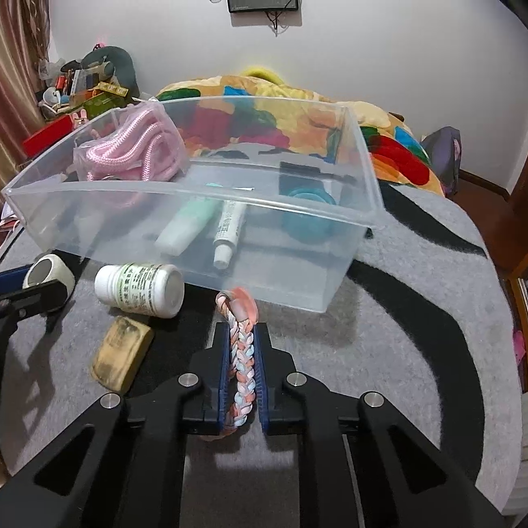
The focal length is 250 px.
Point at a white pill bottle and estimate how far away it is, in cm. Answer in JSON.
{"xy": [139, 289], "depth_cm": 12.0}
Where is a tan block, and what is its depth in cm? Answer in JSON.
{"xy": [122, 353], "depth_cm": 11.5}
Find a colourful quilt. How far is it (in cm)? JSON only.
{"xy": [384, 134], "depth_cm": 50.6}
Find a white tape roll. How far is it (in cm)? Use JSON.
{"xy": [50, 276], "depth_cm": 13.5}
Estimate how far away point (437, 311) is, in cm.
11.8
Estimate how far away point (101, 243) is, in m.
0.146
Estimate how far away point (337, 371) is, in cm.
11.1
